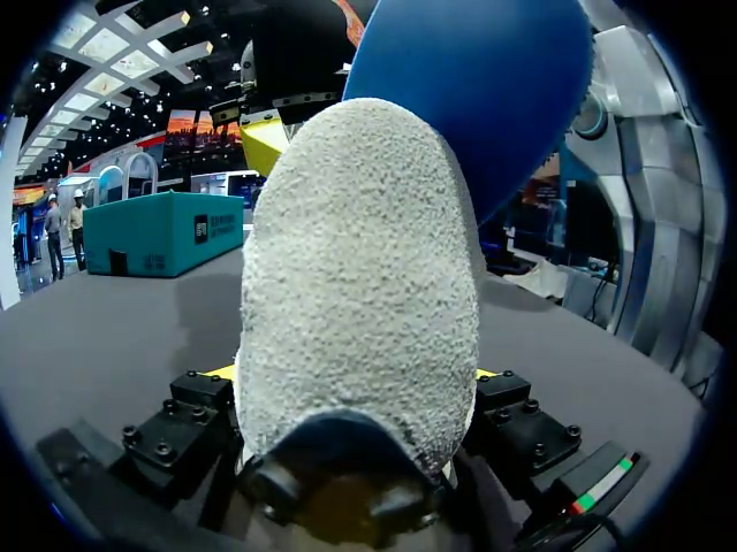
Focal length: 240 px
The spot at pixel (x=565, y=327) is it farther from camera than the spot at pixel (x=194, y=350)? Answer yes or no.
Yes.
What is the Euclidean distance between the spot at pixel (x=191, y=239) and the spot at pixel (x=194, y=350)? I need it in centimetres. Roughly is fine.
30
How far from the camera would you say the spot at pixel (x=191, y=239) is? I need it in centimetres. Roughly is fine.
36
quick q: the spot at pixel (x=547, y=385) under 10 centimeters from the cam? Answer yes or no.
No.
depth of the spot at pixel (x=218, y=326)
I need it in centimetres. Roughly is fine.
20
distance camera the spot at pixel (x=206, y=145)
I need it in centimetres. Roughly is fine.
418
